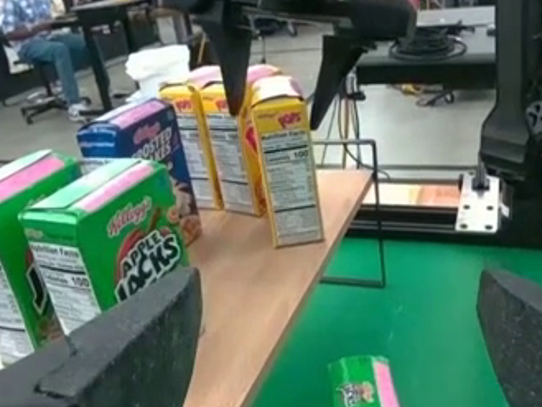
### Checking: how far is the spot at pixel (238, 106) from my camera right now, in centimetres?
Roughly 43.0 cm.

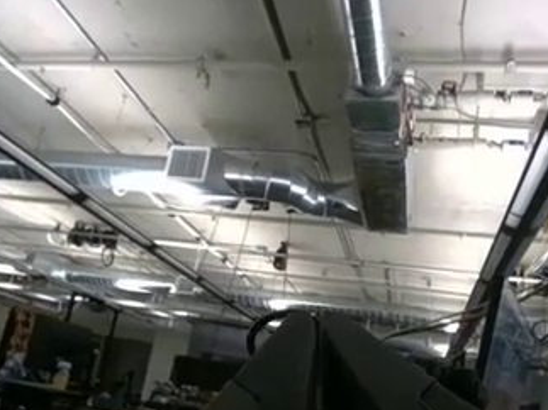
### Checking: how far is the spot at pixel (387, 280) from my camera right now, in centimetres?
Roughly 556.1 cm.

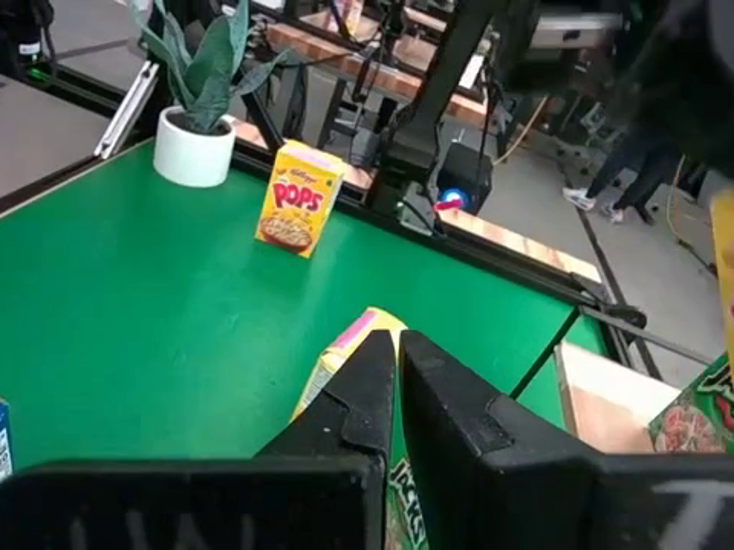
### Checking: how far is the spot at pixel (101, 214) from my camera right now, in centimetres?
Roughly 55.0 cm.

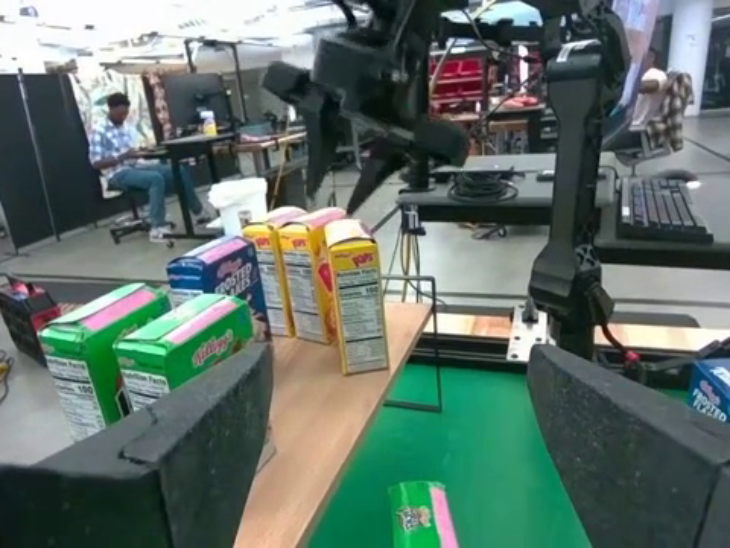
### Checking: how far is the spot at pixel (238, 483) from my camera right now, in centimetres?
Roughly 8.4 cm.

